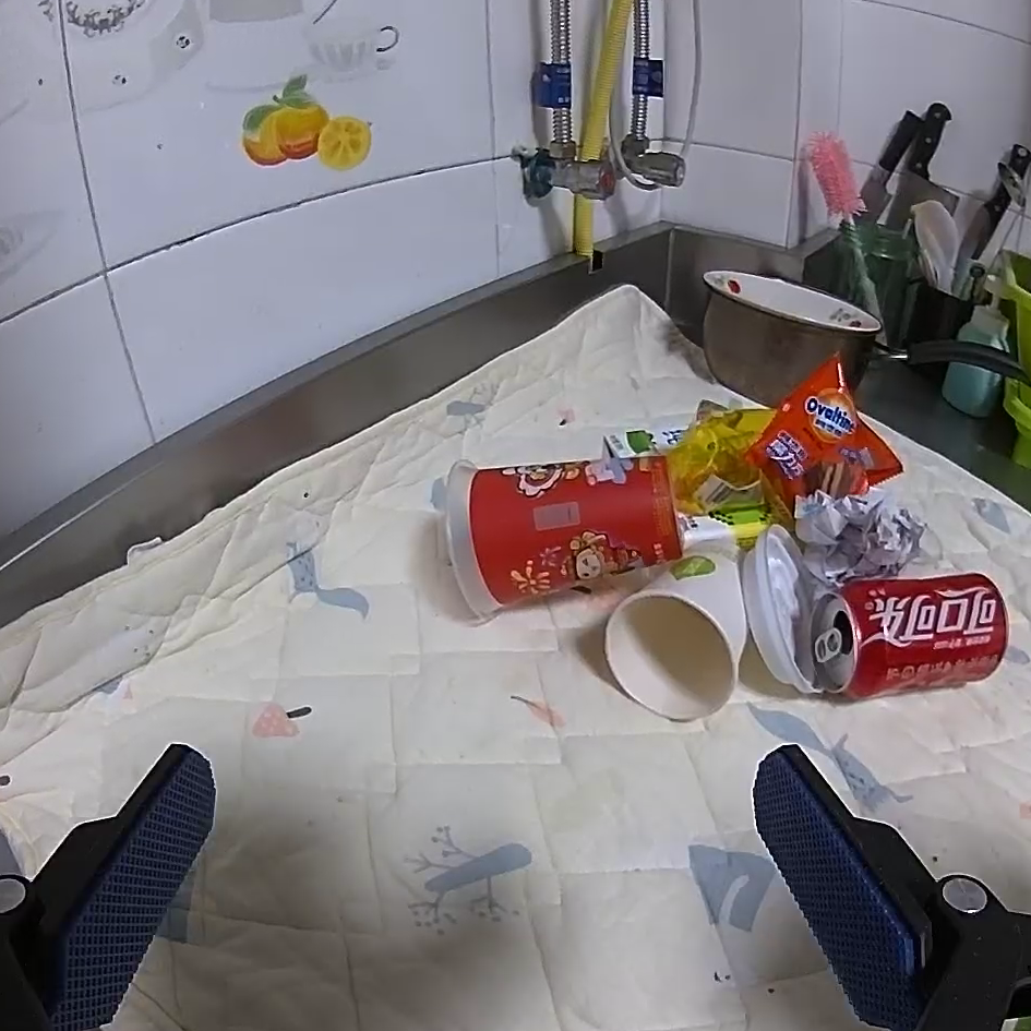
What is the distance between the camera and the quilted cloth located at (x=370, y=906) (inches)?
10.4 inches.

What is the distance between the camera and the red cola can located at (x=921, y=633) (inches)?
11.5 inches.

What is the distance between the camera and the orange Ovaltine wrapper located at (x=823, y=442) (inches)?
13.5 inches.

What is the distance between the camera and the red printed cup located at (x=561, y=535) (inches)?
13.3 inches.

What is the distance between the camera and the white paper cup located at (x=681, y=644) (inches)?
13.0 inches.

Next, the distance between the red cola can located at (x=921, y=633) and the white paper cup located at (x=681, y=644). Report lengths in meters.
0.130 meters.

